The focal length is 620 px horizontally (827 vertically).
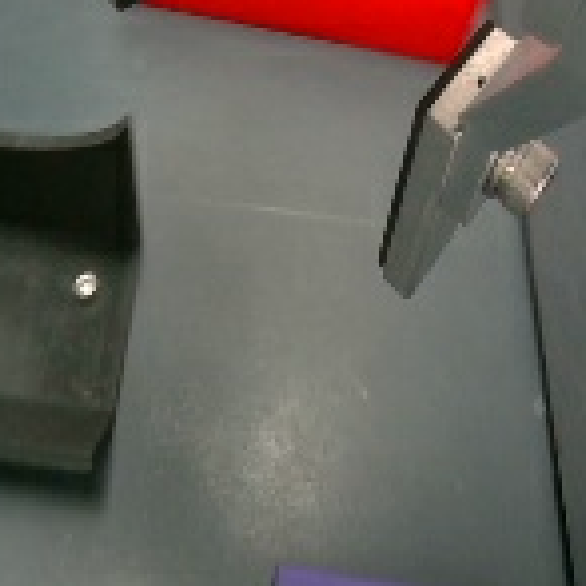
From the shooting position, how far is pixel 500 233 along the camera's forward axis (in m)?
0.357

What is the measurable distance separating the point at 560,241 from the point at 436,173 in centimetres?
24.7

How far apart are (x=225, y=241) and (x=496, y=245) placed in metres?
0.149

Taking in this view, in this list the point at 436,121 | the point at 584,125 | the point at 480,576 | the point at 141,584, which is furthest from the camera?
the point at 584,125

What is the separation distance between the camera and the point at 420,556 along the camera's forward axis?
0.284 metres

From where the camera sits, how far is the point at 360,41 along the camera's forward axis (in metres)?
0.399

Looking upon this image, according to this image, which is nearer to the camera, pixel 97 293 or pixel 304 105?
pixel 97 293

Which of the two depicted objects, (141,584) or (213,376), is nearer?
(141,584)

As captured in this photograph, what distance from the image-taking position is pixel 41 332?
292 millimetres

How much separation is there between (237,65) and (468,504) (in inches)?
9.00

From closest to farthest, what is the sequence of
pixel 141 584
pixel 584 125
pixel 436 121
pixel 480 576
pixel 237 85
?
pixel 436 121
pixel 141 584
pixel 480 576
pixel 584 125
pixel 237 85

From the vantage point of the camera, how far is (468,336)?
1.081 ft

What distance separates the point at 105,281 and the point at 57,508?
8.4 cm

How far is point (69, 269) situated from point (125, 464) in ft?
0.265

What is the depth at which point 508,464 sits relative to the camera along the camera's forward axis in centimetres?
30.6

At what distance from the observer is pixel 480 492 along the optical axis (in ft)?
0.981

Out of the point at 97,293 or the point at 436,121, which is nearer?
the point at 436,121

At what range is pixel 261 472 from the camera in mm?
288

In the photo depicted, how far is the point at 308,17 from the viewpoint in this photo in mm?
391

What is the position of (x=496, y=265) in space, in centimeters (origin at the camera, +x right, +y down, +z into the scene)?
(10.9, -1.2, 34.8)

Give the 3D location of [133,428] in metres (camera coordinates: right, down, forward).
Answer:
(-0.074, 0.047, 0.288)

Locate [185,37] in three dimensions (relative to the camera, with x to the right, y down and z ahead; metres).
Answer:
(-0.069, -0.123, 0.388)

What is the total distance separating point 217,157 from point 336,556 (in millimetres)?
173
